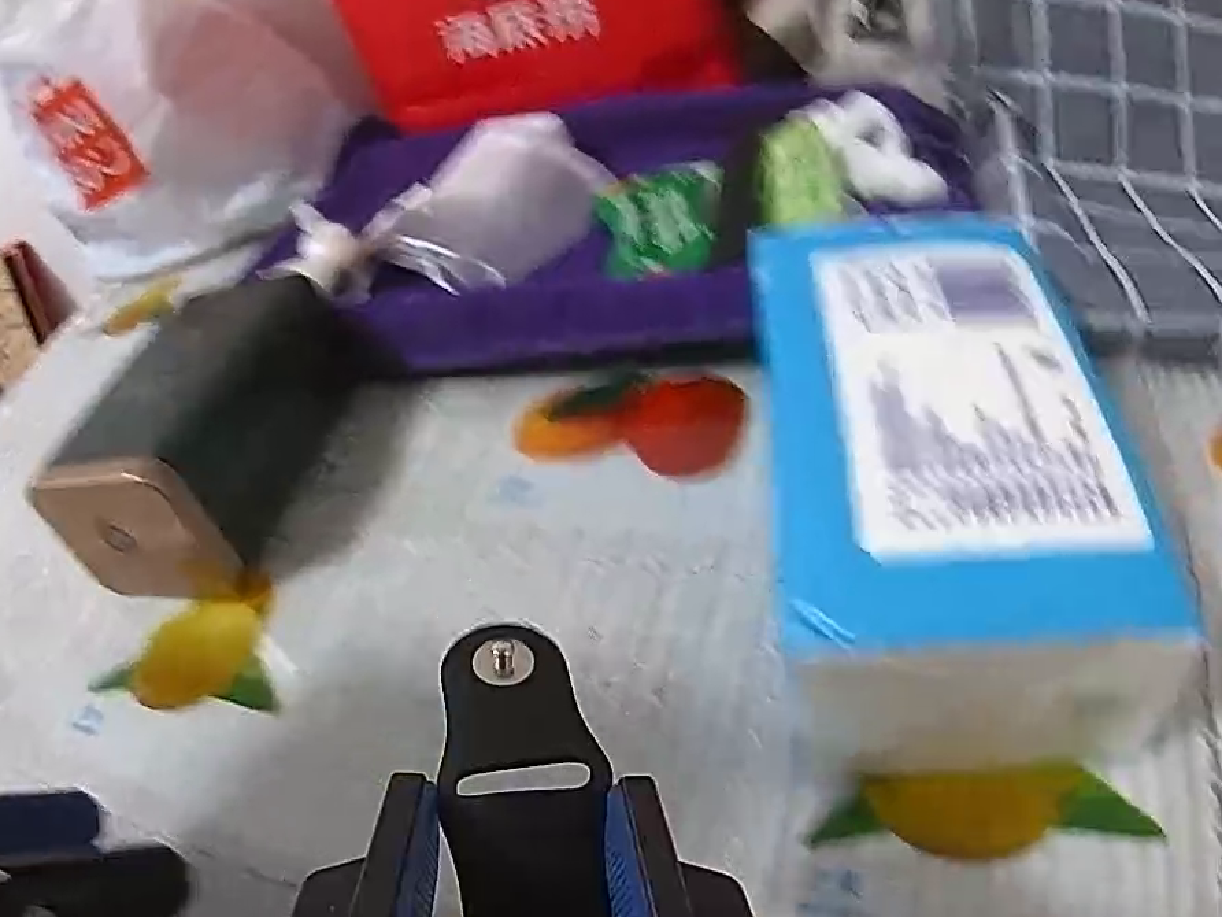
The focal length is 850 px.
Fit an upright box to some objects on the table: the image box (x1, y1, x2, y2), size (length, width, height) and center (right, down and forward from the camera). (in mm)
- blue white box: [751, 217, 1204, 772]; [148, 86, 60]; [84, 2, 209] mm

